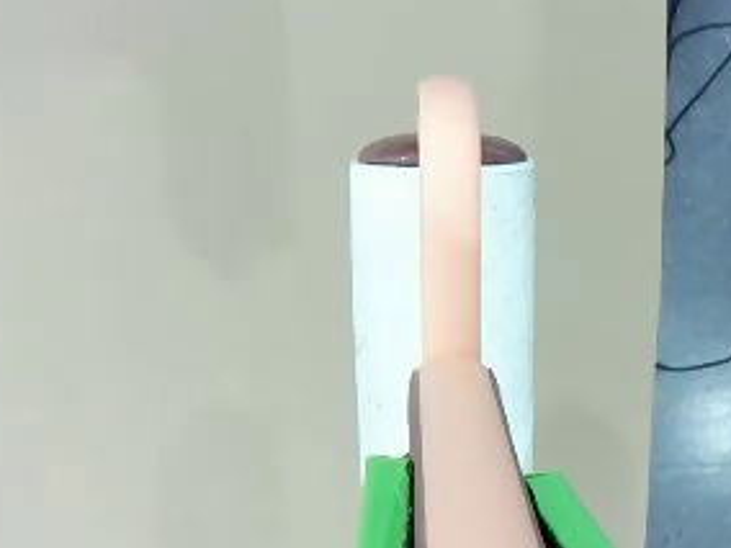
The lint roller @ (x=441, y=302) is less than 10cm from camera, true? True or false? false
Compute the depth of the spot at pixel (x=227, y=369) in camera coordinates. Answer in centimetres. About 41.3cm.
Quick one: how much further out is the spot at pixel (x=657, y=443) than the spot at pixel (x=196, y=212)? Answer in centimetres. Around 93.9cm deeper.
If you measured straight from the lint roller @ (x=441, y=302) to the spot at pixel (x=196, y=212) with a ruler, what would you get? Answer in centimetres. I get 24.8cm.
